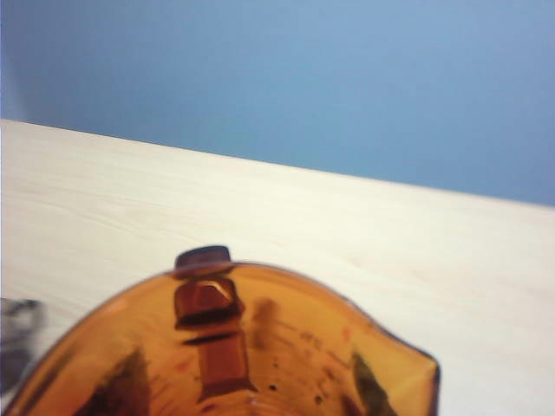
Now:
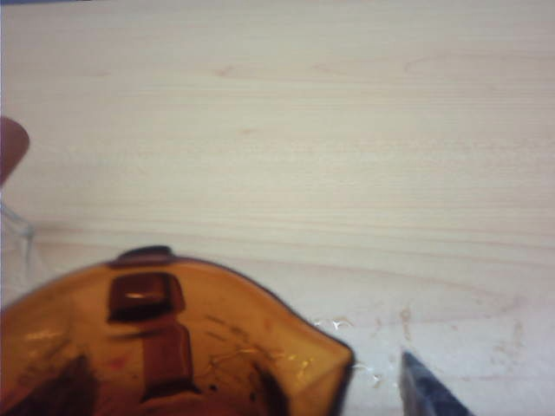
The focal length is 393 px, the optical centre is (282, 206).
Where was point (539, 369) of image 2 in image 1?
out of view
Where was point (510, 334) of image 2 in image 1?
out of view
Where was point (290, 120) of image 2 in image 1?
[406, 321]
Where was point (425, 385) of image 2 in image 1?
on the gripper
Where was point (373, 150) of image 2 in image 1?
[454, 360]
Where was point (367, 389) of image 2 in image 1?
out of view
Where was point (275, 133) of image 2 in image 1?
[397, 330]
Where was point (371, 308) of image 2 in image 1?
out of view
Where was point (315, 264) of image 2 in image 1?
out of view
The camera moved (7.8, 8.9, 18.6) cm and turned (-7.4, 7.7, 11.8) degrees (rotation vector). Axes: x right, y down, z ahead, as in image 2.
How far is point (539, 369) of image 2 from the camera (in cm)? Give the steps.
In image 1: out of view, so can't triangulate
Depth ≈ 11.5 cm
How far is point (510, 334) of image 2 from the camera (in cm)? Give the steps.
In image 1: out of view, so can't triangulate
Depth ≈ 12.4 cm
